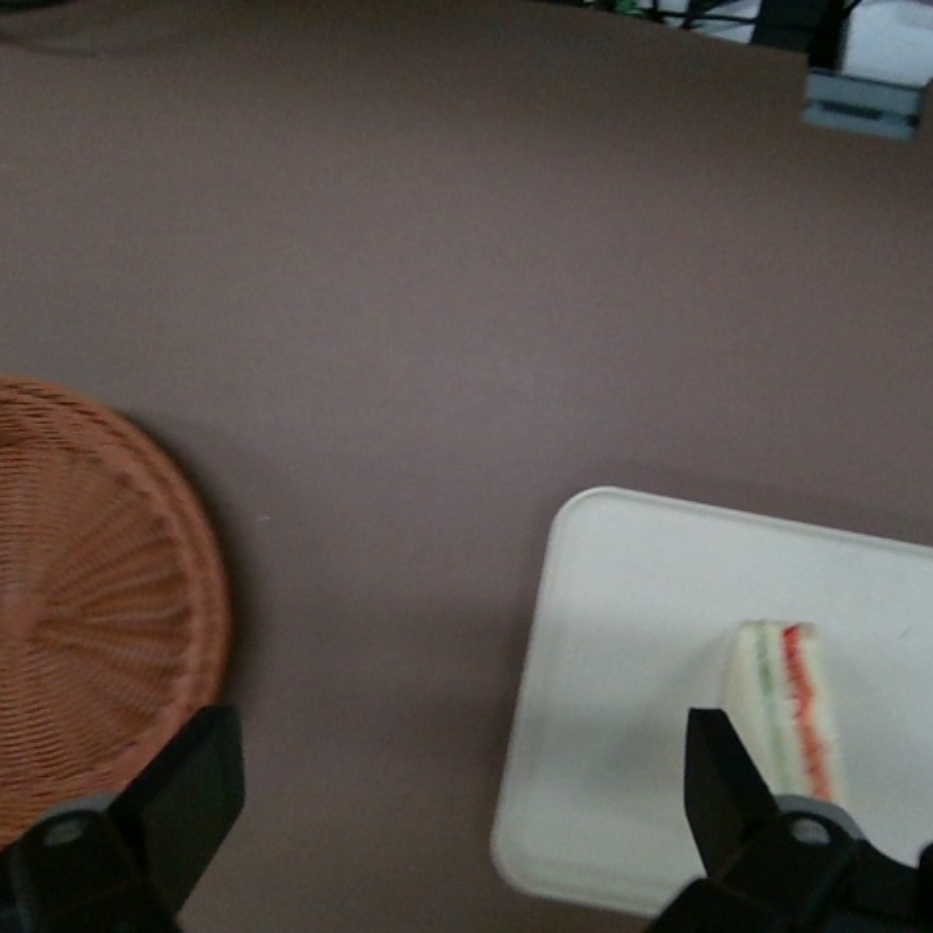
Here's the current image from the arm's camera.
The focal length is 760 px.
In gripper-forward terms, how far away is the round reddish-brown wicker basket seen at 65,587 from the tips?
31.1 cm
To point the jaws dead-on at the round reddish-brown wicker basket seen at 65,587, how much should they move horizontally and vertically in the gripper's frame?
28.2 cm to the left, then 7.1 cm down
